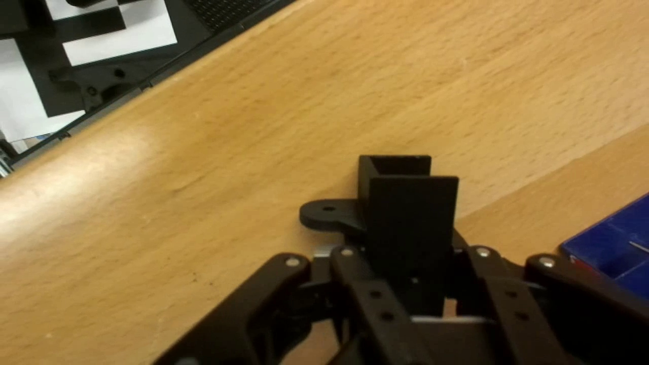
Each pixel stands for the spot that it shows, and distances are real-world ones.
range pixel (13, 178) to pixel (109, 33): 10 in.
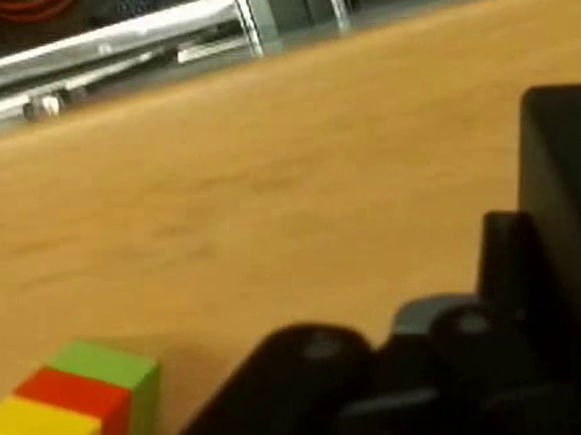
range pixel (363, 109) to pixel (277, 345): 7 in.
